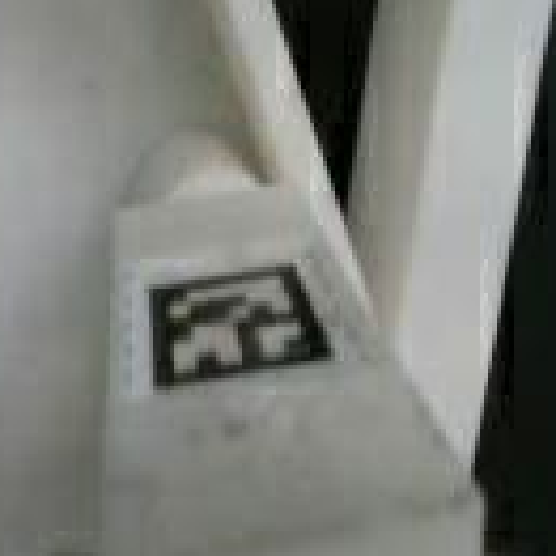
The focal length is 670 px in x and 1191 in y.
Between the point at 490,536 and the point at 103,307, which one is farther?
the point at 490,536

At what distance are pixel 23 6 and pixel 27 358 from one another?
0.041 m

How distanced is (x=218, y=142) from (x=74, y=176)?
0.030 meters

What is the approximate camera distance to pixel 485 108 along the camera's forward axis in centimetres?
12.9

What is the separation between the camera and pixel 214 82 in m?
0.140

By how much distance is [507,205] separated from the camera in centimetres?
13.4

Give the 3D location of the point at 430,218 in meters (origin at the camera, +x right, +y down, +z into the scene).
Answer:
(0.029, -0.006, 0.130)

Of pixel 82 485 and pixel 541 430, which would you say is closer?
pixel 82 485

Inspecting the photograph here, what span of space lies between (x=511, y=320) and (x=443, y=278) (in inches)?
1.93

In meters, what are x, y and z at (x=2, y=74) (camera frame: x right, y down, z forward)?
(-0.054, -0.023, 0.128)

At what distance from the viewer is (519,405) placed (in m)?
0.178

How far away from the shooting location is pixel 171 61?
0.137 metres

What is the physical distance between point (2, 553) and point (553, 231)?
13.8cm

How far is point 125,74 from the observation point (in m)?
0.134

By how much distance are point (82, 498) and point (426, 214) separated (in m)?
0.080

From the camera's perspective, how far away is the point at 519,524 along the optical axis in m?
0.183

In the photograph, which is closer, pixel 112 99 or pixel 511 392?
pixel 112 99

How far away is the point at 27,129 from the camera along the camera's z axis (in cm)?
13.0

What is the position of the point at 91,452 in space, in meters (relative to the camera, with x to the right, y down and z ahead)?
(-0.041, 0.021, 0.144)

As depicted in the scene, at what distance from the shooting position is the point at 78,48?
0.430ft
